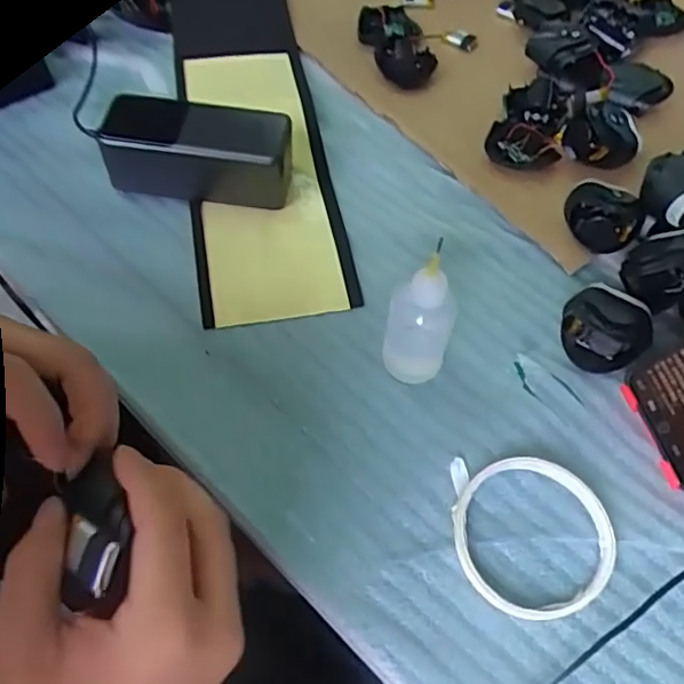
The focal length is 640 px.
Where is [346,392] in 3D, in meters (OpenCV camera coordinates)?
(0.003, 0.032, 0.405)

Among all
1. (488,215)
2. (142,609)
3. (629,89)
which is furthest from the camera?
(629,89)

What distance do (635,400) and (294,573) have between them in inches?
8.74

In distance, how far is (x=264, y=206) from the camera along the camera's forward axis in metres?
0.485

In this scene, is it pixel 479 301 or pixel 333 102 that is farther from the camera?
pixel 333 102

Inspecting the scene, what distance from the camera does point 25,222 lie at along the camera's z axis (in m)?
0.473

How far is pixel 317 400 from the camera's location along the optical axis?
1.320 ft

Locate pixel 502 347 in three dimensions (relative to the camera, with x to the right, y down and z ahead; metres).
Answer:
(0.106, 0.003, 0.423)

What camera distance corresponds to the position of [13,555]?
246 mm

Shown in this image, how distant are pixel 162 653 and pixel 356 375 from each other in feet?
0.704

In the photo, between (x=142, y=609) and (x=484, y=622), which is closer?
(x=142, y=609)

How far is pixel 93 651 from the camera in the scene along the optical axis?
0.751ft

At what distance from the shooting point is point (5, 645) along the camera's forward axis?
23.2cm

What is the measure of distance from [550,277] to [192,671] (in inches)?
13.52

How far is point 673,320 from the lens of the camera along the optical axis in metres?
0.435

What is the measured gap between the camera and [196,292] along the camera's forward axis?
440 millimetres

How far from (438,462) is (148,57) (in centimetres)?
46.4

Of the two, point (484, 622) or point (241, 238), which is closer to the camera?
point (484, 622)

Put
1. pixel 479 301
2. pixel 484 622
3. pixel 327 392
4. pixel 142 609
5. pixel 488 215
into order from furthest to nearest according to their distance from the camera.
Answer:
pixel 488 215
pixel 479 301
pixel 327 392
pixel 484 622
pixel 142 609

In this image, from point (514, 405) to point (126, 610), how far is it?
0.253 metres

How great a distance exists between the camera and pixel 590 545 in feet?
1.163

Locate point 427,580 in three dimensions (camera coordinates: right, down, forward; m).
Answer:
(0.046, 0.128, 0.345)

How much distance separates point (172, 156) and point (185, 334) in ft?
0.428
